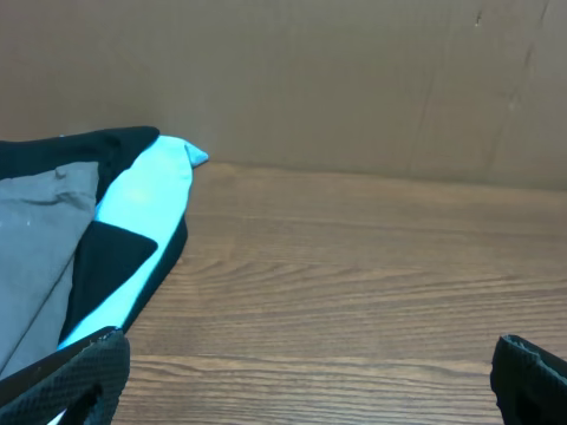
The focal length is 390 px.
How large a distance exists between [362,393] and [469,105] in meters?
0.49

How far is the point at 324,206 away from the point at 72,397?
462mm

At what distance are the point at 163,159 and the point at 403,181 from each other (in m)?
0.37

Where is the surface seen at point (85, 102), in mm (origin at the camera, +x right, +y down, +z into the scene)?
(-285, -160, 576)

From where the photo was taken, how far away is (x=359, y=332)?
13.00 inches

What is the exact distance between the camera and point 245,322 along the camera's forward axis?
332 mm

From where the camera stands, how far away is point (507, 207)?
573 millimetres

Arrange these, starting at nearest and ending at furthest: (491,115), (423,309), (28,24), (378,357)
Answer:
(378,357)
(423,309)
(28,24)
(491,115)

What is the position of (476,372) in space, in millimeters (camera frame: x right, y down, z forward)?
(158, 131, 299)

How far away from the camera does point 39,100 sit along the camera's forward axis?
1.887 ft

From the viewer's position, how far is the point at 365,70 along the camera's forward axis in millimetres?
556

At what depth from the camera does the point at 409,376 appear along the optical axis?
0.29 meters

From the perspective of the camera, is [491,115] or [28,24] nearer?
[28,24]

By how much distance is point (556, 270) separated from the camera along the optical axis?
1.417 feet

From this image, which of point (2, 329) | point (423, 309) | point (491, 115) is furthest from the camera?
point (491, 115)

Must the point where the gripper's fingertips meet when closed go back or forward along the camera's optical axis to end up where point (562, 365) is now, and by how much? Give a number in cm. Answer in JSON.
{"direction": "back", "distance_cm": 2.4}

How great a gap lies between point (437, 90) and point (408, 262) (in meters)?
0.30

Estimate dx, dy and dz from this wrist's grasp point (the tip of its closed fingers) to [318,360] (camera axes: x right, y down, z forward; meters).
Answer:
(0.021, 0.083, 0.207)

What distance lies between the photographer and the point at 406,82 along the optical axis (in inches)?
22.28

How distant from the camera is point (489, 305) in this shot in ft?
1.22

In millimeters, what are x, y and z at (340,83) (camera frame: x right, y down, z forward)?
(86, -192, 565)

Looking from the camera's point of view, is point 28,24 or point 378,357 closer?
point 378,357

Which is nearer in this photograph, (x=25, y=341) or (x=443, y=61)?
(x=25, y=341)

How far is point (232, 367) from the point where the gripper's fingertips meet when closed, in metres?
0.22

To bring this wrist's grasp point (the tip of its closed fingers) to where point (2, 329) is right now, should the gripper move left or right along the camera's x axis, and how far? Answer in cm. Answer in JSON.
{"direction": "left", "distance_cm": 18.0}

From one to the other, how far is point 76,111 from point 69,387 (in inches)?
23.55

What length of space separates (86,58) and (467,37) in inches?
21.12
